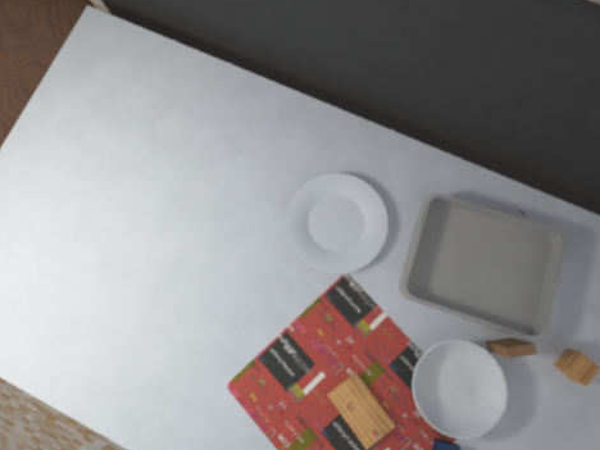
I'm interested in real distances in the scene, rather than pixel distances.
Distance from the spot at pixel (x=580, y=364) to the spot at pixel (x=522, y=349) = 10.8 cm
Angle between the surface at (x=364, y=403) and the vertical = 90 degrees
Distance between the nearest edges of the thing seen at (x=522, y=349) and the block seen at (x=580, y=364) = 6.5 cm
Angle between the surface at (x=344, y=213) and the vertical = 90 degrees
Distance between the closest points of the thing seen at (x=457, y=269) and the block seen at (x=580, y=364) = 5.3 cm
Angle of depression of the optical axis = 82 degrees
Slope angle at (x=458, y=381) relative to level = 0 degrees
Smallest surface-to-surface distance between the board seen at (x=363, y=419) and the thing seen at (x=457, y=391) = 4.8 cm
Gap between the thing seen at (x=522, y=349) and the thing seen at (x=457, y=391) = 0.8 cm
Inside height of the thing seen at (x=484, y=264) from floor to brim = 2.7 cm
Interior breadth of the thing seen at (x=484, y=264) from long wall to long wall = 17.4 cm
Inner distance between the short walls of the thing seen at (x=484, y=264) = 22.0 cm
